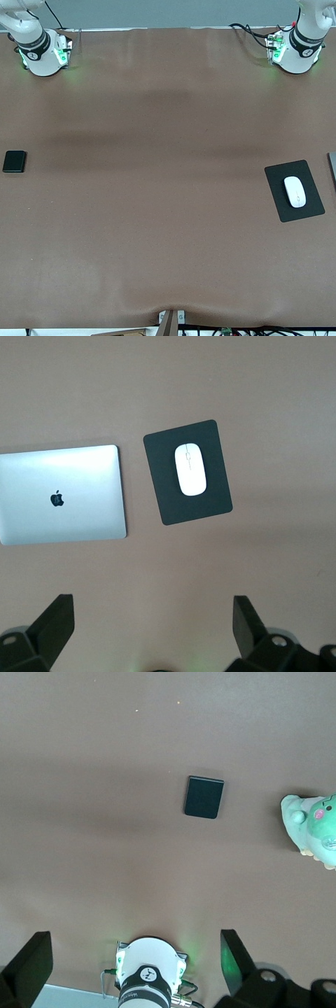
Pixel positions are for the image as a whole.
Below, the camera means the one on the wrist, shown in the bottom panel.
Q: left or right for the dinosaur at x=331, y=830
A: Right.
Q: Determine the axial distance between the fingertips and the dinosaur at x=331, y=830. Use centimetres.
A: 28.5 centimetres.
